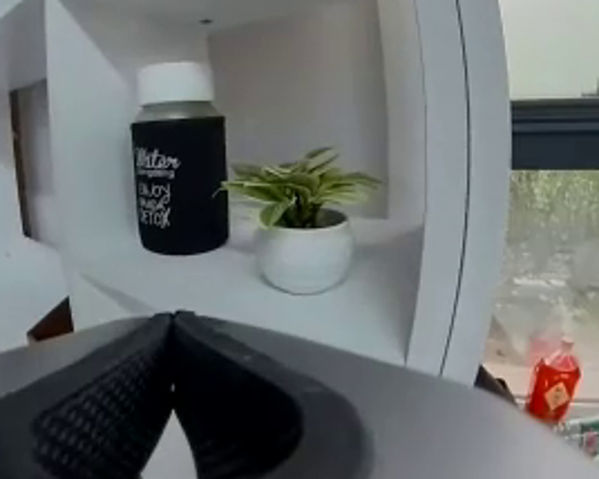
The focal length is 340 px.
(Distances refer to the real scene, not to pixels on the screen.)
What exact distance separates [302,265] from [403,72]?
0.316 meters

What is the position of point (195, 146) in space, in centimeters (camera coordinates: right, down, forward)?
(-7.5, -6.7, 23.6)

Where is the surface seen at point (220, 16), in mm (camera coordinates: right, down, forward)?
(-72, -233, 299)

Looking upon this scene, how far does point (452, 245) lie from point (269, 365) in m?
0.087

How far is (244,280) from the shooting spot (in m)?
0.230

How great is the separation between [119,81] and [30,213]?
77.3cm

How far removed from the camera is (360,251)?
27.3 cm

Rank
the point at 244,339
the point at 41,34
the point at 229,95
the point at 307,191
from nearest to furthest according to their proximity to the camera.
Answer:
the point at 244,339, the point at 307,191, the point at 41,34, the point at 229,95

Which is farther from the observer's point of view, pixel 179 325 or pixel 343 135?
pixel 343 135

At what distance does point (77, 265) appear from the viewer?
9.75 inches

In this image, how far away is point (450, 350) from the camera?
152 millimetres

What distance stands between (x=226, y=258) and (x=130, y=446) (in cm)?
18.0

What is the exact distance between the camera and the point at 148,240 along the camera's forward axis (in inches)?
10.32

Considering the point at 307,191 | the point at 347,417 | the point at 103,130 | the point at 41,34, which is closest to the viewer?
the point at 347,417

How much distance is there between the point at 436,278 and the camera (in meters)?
0.143

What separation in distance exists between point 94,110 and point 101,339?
0.757 feet

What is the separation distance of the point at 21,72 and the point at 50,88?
0.448 meters

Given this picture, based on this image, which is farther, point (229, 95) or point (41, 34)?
point (229, 95)

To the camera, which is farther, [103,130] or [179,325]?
[103,130]

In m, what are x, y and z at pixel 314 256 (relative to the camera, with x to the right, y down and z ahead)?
(0.008, 0.009, 0.194)

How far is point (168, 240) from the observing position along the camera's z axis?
0.255m

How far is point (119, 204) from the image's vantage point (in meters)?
0.277

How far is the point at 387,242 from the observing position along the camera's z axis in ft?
0.956
